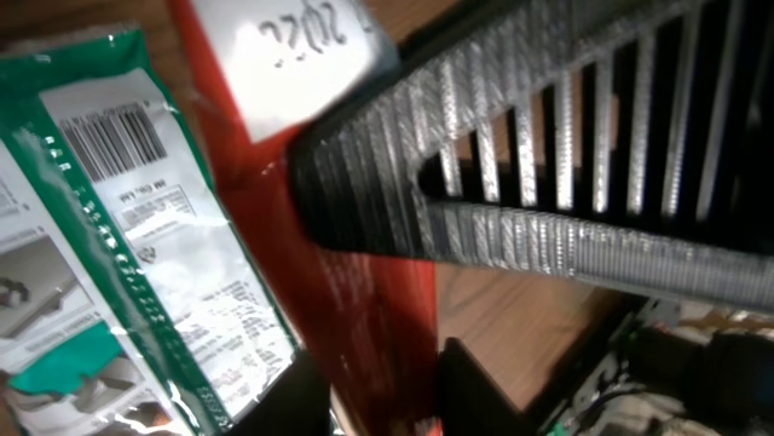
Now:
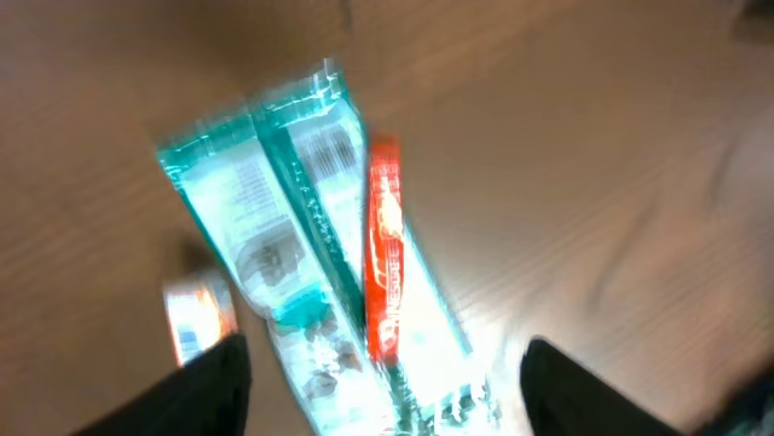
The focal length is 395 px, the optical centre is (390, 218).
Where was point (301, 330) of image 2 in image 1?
[70, 396]
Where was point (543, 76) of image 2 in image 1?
hidden
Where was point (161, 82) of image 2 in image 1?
out of view
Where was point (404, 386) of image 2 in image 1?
out of view
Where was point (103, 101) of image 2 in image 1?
out of view
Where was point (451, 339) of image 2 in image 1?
hidden
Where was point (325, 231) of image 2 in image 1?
[113, 251]
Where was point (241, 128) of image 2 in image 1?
out of view
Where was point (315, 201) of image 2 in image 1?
[94, 208]
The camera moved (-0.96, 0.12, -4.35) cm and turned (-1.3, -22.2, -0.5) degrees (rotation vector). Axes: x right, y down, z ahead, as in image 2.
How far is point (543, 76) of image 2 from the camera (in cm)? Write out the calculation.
Match in image 1: hidden, so can't triangulate
Depth ≈ 30.5 cm
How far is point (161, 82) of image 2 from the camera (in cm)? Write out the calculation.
Match in image 1: out of view, so can't triangulate
Depth ≈ 27.1 cm
